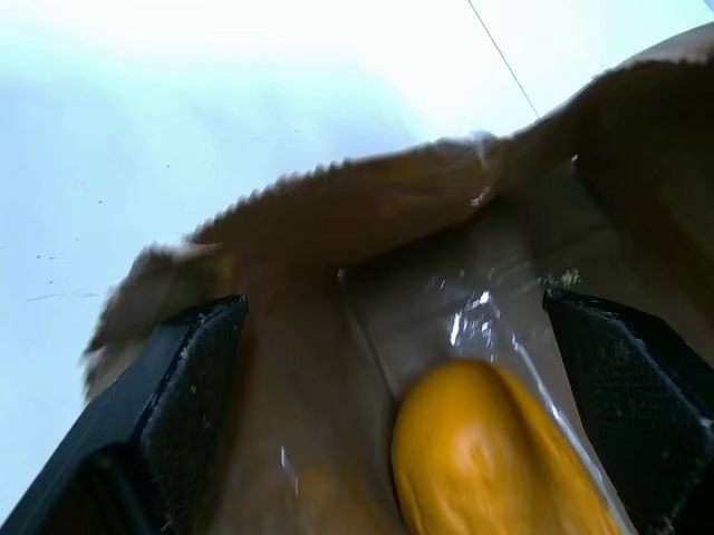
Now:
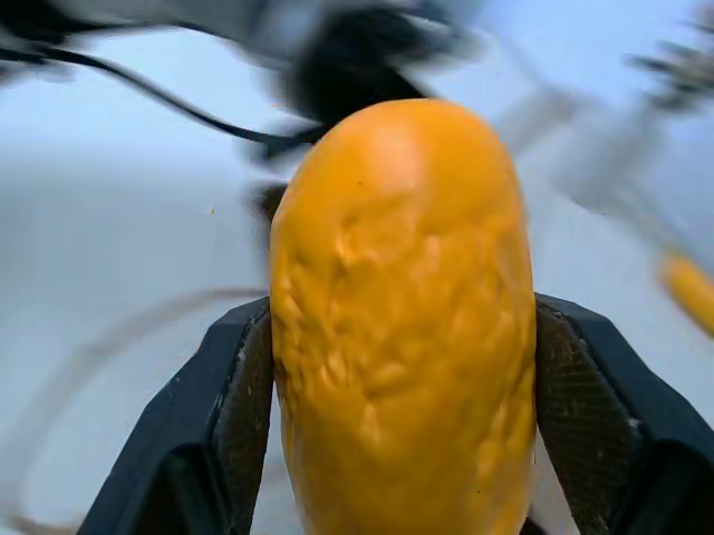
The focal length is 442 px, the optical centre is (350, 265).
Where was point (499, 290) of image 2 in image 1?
moved
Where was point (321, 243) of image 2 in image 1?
moved
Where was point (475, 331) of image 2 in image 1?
moved
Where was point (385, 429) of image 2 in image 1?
moved
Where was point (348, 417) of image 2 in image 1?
moved
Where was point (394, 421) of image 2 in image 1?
moved
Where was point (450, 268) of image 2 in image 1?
moved
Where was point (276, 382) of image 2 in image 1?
on the gripper
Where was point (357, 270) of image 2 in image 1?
moved
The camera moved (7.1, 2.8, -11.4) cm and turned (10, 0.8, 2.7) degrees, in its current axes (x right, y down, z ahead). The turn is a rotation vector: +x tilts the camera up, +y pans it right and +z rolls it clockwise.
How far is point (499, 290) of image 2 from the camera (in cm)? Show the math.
In image 1: it moved, so can't triangulate
Estimated depth: about 7.6 cm
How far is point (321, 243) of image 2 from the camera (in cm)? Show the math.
In image 1: it moved, so can't triangulate
Estimated depth: about 7.5 cm
